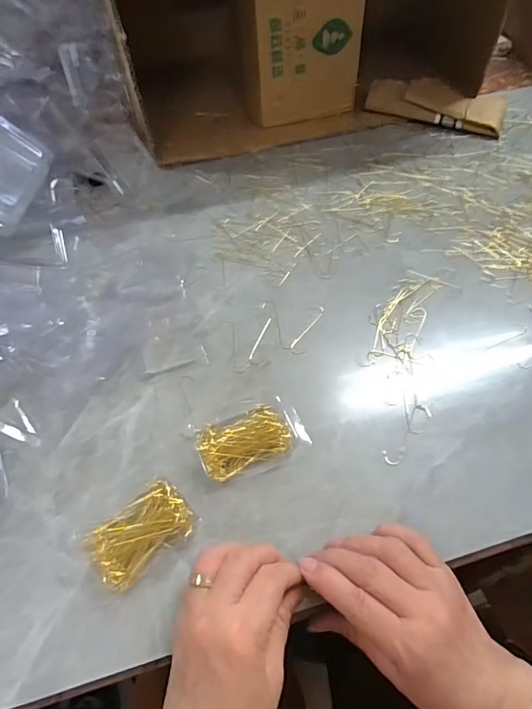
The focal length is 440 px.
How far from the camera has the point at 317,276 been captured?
0.49m

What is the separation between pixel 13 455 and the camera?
1.218 feet

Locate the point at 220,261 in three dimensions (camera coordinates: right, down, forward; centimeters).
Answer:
(-5.1, -10.6, 50.3)

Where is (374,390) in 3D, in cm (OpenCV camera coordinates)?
(9.8, 3.3, 40.1)

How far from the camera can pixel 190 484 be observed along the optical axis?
0.35 metres

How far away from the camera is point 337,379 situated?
0.41 metres

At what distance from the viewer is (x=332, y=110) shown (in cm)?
68.7

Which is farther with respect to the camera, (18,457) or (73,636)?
(18,457)

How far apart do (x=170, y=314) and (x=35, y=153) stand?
22.7cm

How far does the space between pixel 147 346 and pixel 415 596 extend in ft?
1.01

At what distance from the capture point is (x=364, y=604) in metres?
0.27

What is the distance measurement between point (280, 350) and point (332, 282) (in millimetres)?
110

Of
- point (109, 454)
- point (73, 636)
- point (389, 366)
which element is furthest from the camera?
point (389, 366)

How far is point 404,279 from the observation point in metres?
0.48

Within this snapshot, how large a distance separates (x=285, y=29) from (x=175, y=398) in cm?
50.8

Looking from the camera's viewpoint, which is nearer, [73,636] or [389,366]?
[73,636]

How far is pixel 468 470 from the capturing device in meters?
0.36

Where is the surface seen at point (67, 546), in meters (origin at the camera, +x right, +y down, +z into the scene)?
(-0.149, 0.144, 0.333)

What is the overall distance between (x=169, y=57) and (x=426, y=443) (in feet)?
2.49

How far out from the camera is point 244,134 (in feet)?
2.20

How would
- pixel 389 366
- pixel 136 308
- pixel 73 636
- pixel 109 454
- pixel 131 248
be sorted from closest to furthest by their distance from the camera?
pixel 73 636 < pixel 109 454 < pixel 389 366 < pixel 136 308 < pixel 131 248

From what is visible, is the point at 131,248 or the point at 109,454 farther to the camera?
the point at 131,248

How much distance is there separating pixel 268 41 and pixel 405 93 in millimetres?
226
